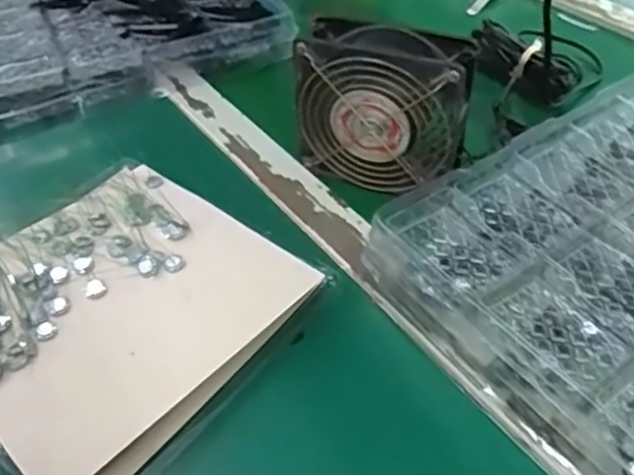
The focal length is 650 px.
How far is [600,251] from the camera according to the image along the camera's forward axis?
15.58 inches

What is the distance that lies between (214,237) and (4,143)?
0.255 m

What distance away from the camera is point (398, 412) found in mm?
362

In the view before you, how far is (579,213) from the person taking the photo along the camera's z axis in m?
0.421

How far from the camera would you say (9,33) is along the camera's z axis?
24.86 inches

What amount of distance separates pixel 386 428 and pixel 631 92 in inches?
13.25

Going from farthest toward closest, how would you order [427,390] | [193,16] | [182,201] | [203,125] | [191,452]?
[193,16] → [203,125] → [182,201] → [427,390] → [191,452]

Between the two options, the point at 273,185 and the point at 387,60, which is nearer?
the point at 387,60

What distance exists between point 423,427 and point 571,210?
6.89 inches

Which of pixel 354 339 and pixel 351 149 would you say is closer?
pixel 354 339

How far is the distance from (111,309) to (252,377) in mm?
96

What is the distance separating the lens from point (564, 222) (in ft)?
1.351

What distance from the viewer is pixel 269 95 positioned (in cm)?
65.9

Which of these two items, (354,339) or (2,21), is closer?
(354,339)

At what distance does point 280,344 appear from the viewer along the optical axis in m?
0.385

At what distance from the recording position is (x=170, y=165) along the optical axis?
55.5 cm

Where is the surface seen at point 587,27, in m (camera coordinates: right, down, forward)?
(0.293, -0.228, 0.707)

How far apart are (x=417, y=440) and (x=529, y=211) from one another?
0.165 metres

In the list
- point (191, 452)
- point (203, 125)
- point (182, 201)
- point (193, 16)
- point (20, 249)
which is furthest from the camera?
point (193, 16)

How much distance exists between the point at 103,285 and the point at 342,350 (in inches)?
6.00

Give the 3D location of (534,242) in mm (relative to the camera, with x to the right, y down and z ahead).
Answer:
(131, 3, 397)

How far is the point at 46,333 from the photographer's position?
0.376 meters

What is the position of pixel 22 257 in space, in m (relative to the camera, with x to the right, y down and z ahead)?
(-0.189, 0.013, 0.410)
